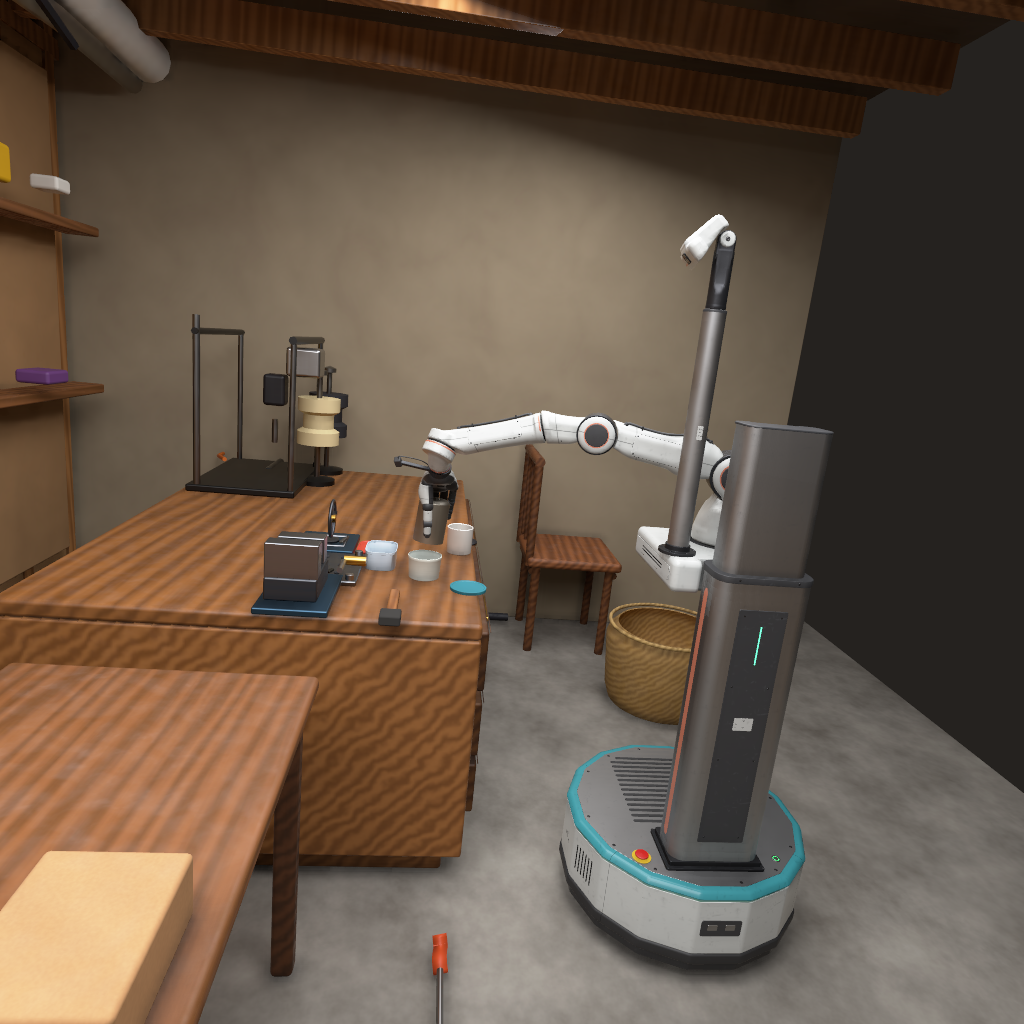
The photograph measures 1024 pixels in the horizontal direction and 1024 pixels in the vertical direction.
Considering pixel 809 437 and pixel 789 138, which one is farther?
pixel 789 138

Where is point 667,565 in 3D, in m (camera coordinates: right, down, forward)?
(0.366, 0.126, 1.641)

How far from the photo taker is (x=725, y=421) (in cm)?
368.4

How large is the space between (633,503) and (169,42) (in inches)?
118.85

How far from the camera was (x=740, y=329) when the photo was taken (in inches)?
140.74

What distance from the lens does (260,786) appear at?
43.96 inches

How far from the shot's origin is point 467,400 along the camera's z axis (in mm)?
3531

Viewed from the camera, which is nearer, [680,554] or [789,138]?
[680,554]

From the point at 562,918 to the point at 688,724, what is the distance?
2.185 feet

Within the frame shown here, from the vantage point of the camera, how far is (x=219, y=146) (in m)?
3.153

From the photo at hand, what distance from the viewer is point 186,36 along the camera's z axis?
9.046 ft

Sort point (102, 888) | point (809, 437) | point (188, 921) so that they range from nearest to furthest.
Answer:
point (102, 888), point (188, 921), point (809, 437)

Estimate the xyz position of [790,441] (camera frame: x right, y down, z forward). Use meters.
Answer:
(0.589, -0.149, 1.473)

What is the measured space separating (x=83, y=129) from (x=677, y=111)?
2617 mm

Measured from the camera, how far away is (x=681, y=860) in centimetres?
168.7

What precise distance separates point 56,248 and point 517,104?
7.143 feet

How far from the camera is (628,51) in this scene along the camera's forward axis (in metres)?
2.950

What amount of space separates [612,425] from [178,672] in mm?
1132

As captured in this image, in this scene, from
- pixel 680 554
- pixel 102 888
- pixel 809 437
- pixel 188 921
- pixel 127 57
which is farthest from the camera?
pixel 127 57

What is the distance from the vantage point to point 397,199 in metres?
3.276

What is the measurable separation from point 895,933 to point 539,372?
2632mm

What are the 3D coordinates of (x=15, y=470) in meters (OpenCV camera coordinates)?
(-2.035, -0.170, 2.856)

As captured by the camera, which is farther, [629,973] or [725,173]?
[725,173]
